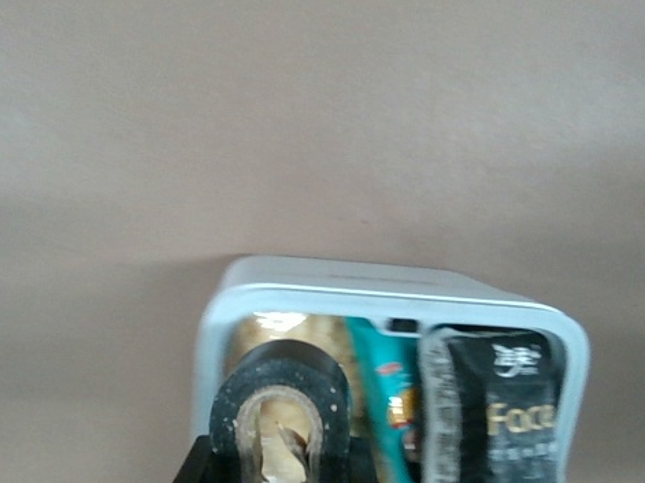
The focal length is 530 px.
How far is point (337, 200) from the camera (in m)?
0.30
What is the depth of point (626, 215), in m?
0.32
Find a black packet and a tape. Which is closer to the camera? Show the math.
Black packet: pixel (492, 381), depth ~ 19.0 cm
Tape: pixel (278, 413), depth ~ 15.4 cm
Depths: 15.4 < 19.0
Answer: tape
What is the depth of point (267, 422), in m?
0.15
